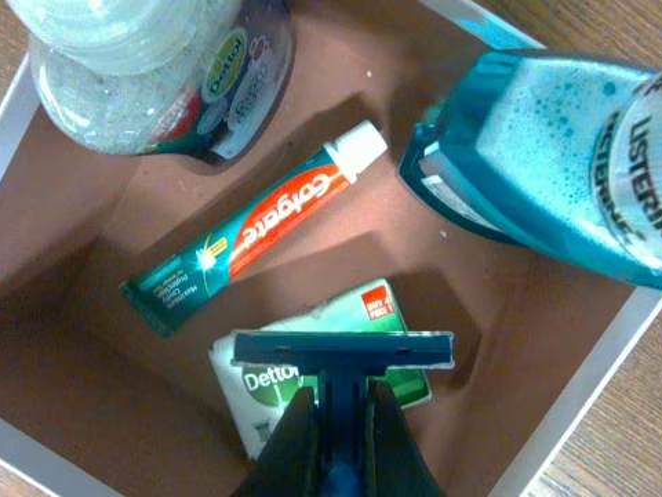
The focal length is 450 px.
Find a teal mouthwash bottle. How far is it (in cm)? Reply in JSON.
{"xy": [590, 166], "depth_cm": 7.7}
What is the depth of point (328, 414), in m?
0.083
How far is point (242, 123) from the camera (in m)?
0.177
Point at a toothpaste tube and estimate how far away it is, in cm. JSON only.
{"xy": [253, 228], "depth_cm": 20.4}
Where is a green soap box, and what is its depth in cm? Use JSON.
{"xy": [363, 307], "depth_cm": 19.6}
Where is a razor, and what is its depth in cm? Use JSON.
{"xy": [342, 352], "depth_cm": 8.4}
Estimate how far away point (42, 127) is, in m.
0.148
